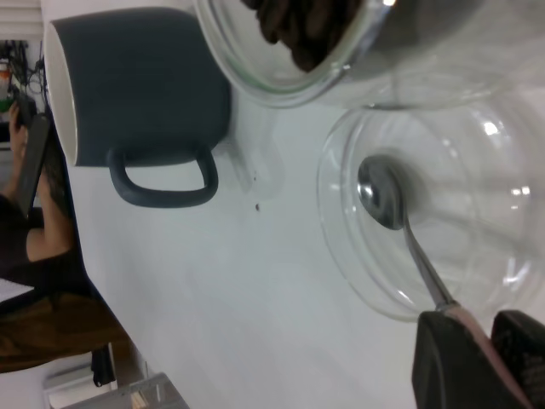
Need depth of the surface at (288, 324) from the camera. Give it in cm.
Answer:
30.0 cm
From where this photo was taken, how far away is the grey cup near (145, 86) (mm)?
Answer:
270 mm
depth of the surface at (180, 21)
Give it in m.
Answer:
0.292 m
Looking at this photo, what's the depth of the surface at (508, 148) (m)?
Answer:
0.157 m
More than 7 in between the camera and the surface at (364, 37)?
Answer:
no
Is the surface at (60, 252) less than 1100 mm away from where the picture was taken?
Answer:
no
